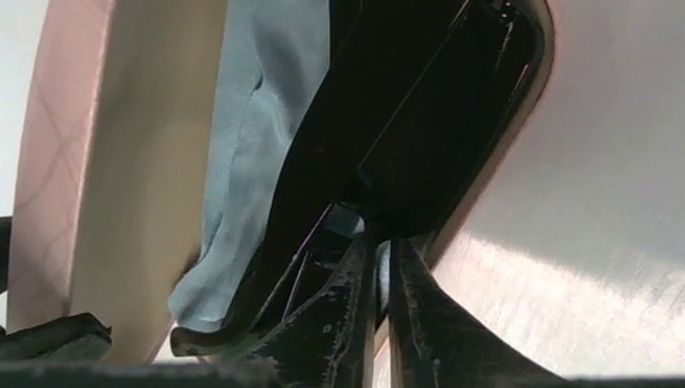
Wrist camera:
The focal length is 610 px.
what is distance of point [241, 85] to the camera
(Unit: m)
0.133m
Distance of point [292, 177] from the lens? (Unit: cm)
12.6cm
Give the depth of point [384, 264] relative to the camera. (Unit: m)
0.128m
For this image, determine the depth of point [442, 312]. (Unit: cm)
9.6cm
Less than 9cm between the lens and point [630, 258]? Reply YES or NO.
NO
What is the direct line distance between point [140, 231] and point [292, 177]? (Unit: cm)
3.2cm
